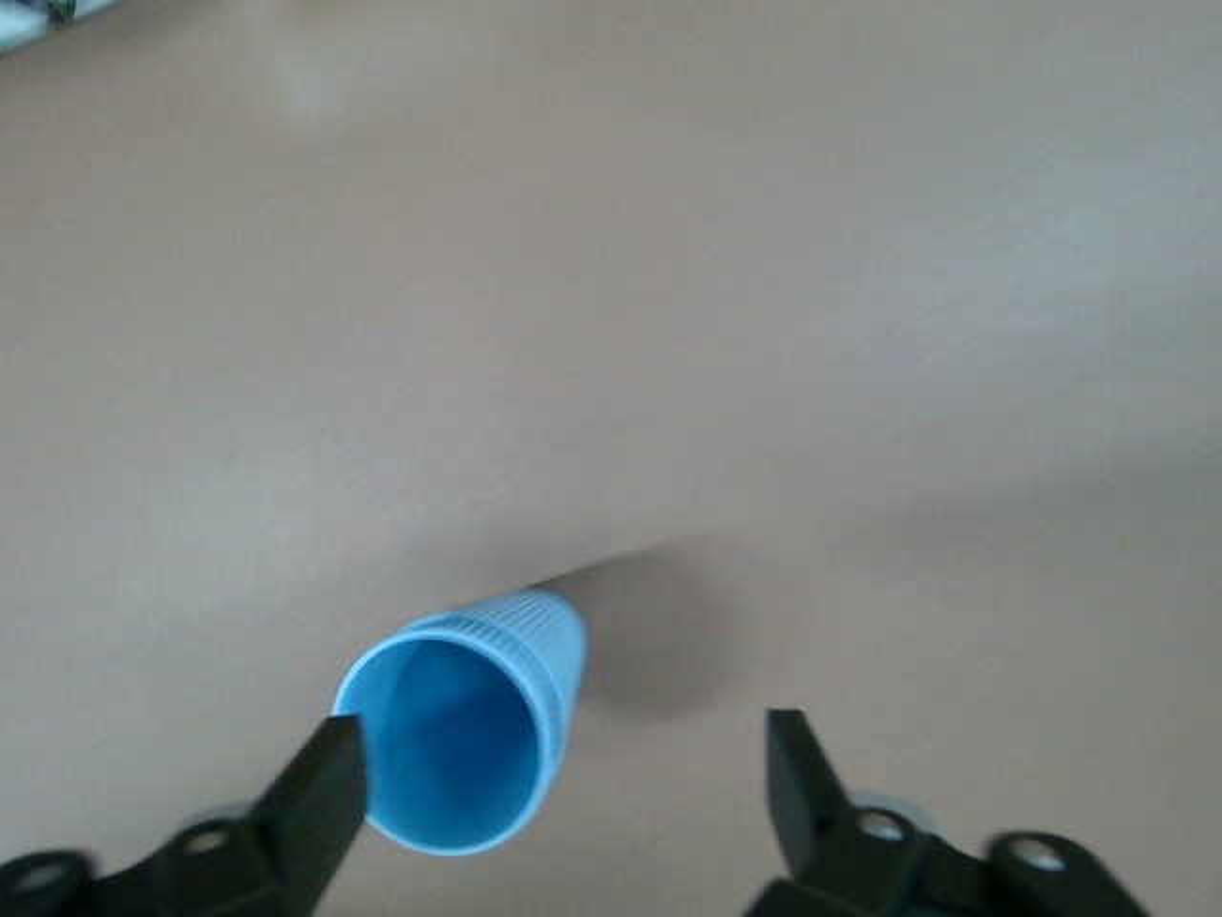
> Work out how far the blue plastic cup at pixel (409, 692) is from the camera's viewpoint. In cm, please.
31.2
